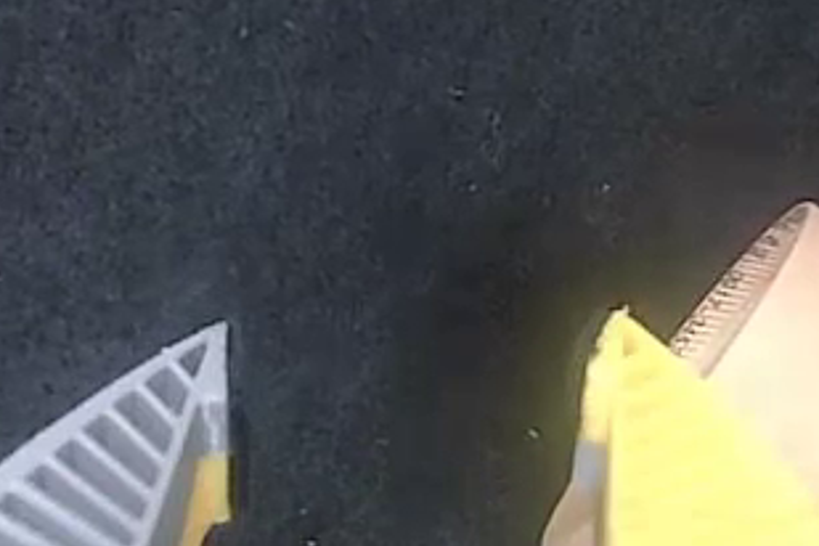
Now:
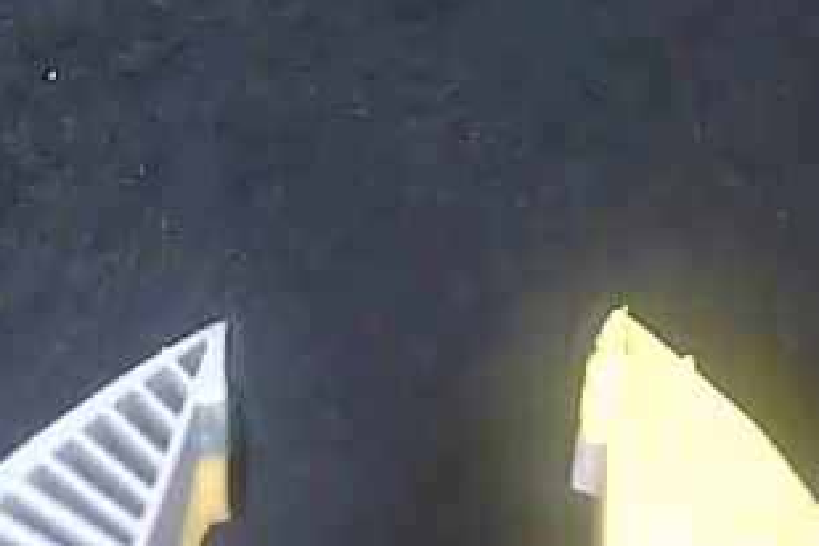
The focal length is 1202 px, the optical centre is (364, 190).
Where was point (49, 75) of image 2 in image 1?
out of view
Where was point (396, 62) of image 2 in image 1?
out of view
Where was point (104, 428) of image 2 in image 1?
on the gripper
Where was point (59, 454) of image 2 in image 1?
on the gripper
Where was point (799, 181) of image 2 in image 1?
out of view
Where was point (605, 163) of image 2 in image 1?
out of view
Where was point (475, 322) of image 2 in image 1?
[98, 30]
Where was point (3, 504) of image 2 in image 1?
on the gripper
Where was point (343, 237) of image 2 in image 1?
out of view
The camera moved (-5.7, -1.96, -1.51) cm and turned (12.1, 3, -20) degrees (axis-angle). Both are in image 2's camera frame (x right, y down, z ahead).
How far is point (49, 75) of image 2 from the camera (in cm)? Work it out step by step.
Same point in image 1: out of view, so can't triangulate
Depth by eye ~ 17.4 cm
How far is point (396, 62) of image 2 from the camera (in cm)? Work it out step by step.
Same point in image 1: out of view, so can't triangulate
Depth by eye ~ 18.0 cm
